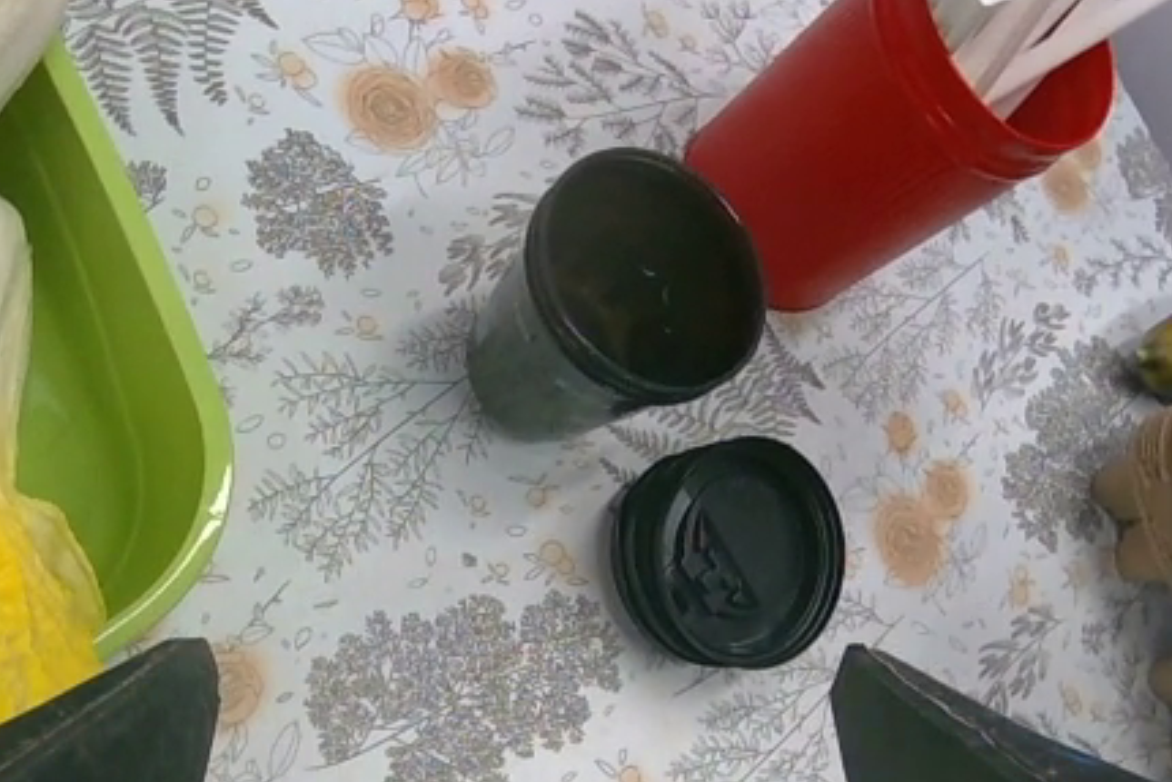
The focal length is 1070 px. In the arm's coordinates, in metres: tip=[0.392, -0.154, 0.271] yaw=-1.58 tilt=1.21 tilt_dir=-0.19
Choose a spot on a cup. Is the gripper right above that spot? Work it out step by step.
Cup: at (625, 306)
Spot straight below the gripper: (217, 779)
Error right in the picture ≈ 0.127 m
Error up in the picture ≈ 0.180 m
Picture right, in the arm's axes = (cos(yaw), sin(yaw)) = (cos(-1.58), sin(-1.58)) = (-0.009, -1.000)
Picture up, in the arm's axes = (-sin(yaw), cos(yaw)) = (1.000, -0.009)
Move = error right × picture right + error up × picture up = 0.127 × (-0.009, -1.000) + 0.180 × (1.000, -0.009) = (0.179, -0.129) m
Goal = tip + move = (0.392, -0.154) + (0.179, -0.129) = (0.571, -0.283) m
Length of the move = √(0.179² + (-0.129)²) = 0.221 m
Lined up (within 0.02 m)? 0.221 ≥ 0.02, so no
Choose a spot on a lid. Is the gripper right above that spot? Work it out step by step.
Lid: at (729, 546)
Spot straight below the gripper: (217, 779)
Error right in the picture ≈ 0.188 m
Error up in the picture ≈ 0.098 m
Picture right, in the arm's axes = (cos(yaw), sin(yaw)) = (cos(-1.58), sin(-1.58)) = (-0.009, -1.000)
Picture up, in the arm's axes = (-sin(yaw), cos(yaw)) = (1.000, -0.009)
Move = error right × picture right + error up × picture up = 0.188 × (-0.009, -1.000) + 0.098 × (1.000, -0.009) = (0.096, -0.189) m
Goal = tip + move = (0.392, -0.154) + (0.096, -0.189) = (0.488, -0.343) m
Length of the move = √(0.096² + (-0.189)²) = 0.212 m
Lined up (within 0.02 m)? 0.212 ≥ 0.02, so no
